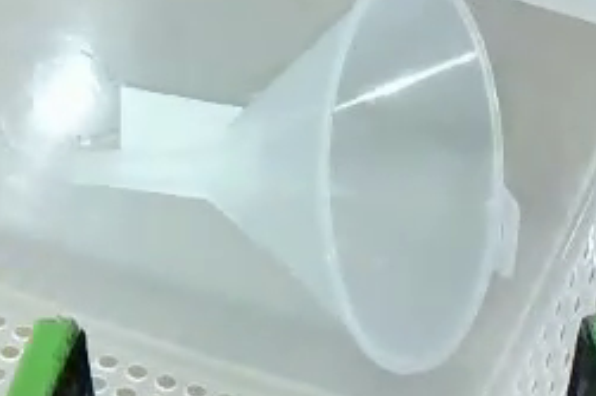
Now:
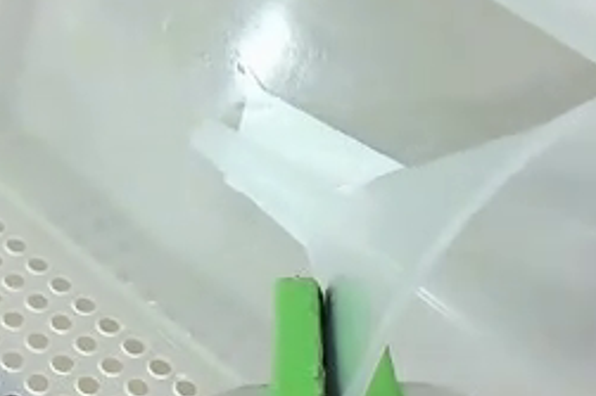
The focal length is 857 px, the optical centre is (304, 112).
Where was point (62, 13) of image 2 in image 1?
out of view
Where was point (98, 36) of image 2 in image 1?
out of view
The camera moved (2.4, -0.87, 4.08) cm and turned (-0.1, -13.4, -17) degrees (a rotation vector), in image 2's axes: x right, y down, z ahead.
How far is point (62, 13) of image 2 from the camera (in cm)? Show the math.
Match in image 1: out of view, so can't triangulate
Depth ≈ 27.0 cm
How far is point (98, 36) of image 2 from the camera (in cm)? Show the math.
Match in image 1: out of view, so can't triangulate
Depth ≈ 26.5 cm
